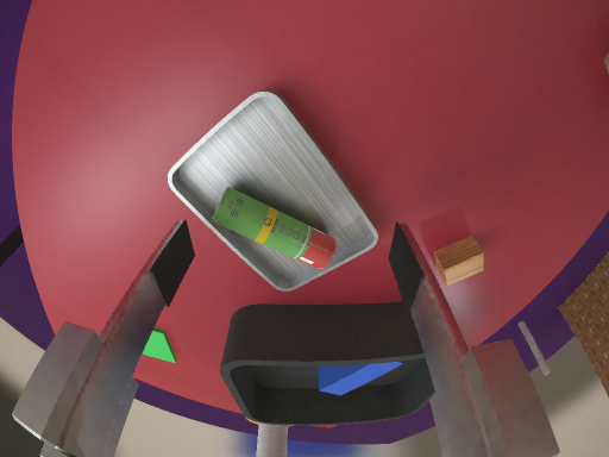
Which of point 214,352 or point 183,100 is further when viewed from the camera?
point 214,352

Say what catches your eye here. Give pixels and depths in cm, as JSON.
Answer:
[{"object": "battery", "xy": [274, 229], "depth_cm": 14.3}, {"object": "block", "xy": [459, 261], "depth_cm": 16.2}, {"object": "bin", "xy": [324, 346], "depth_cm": 17.7}, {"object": "tray", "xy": [275, 180], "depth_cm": 14.8}]

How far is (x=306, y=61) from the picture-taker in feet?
0.378

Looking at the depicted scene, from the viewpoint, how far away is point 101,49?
101mm

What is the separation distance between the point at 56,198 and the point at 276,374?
0.282 m

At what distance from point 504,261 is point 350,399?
9.36 inches

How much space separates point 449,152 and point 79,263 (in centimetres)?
31.1

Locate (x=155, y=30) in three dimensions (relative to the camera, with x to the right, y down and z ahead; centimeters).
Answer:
(-7.8, -10.4, 10.0)

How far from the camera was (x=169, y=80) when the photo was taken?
11.7cm

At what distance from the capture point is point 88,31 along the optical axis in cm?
9.2

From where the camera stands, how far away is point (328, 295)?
20.4 centimetres

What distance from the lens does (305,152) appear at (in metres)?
0.139

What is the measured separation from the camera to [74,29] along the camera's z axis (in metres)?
0.089

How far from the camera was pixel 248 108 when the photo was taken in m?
0.126

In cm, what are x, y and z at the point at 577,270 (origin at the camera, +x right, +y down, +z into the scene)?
(240.1, 37.1, 149.8)

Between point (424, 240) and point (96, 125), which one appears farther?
point (424, 240)

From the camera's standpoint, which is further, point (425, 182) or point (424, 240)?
point (424, 240)

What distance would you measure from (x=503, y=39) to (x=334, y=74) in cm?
10.6
